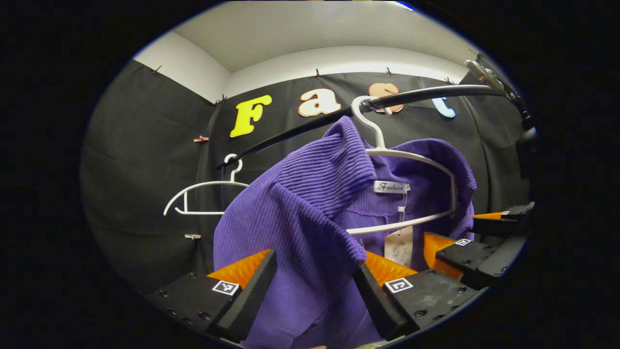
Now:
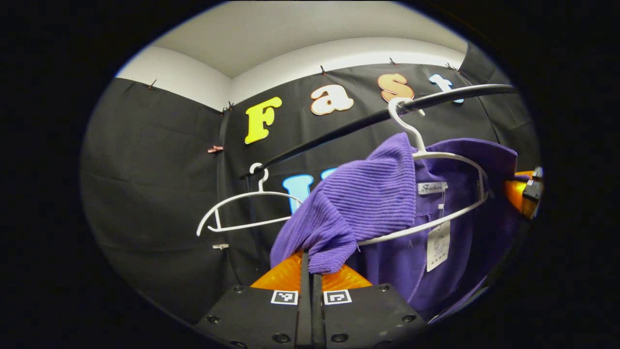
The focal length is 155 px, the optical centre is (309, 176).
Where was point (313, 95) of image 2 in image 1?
[302, 96]
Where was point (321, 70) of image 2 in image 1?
[316, 73]
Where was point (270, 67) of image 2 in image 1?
[270, 66]
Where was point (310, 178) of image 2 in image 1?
hidden
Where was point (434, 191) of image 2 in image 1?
[393, 191]
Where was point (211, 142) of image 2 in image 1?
[198, 132]
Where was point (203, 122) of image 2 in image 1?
[195, 112]
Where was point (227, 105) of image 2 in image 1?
[220, 98]
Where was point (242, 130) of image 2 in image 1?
[229, 123]
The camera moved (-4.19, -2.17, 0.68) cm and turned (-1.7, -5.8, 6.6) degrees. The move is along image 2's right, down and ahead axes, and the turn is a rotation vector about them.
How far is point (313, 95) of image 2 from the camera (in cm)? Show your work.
Same point in image 1: (302, 96)
Lens distortion: too large to triangulate
Estimated depth ≈ 80.7 cm
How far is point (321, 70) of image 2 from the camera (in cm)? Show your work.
Same point in image 1: (316, 73)
Lens distortion: too large to triangulate
Estimated depth ≈ 85.6 cm
